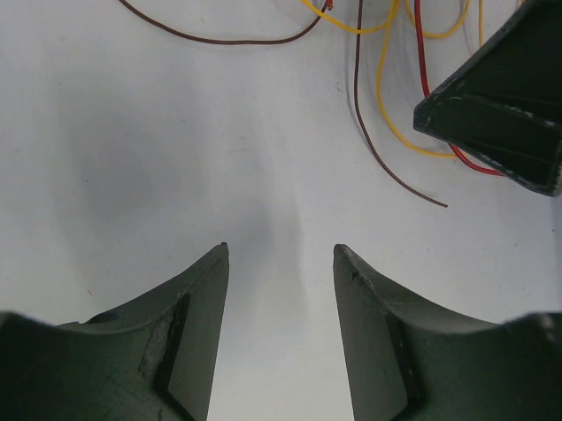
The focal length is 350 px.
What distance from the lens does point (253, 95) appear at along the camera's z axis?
0.593 feet

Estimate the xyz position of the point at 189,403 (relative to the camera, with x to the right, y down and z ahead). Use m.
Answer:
(-0.024, 0.051, 0.090)

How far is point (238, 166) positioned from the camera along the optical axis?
0.589 feet

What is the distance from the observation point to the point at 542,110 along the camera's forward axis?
4.89 inches

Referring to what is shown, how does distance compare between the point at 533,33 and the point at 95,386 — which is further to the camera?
the point at 533,33

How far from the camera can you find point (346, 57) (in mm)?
197

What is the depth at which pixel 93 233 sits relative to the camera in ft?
0.523

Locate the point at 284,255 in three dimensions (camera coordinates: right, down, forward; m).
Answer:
(0.002, 0.024, 0.189)

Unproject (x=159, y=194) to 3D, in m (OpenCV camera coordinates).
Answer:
(-0.059, -0.008, 0.168)

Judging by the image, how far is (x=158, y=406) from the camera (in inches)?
2.87

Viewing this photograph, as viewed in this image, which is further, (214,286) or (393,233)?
(393,233)

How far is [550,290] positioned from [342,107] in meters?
0.215

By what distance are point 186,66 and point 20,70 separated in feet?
0.228

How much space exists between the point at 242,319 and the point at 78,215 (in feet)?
0.310

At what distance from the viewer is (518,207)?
0.243 meters

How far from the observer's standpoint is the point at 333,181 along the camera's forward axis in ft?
0.646

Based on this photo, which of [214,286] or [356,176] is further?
[356,176]

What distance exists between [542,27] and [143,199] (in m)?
0.171

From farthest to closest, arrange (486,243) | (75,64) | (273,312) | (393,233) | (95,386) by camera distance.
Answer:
(486,243) → (393,233) → (273,312) → (75,64) → (95,386)

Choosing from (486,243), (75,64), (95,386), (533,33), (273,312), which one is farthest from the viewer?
(486,243)

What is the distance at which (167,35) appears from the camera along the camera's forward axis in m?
0.167

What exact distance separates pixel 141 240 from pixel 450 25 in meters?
0.226

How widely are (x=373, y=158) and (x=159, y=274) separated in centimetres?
13.5
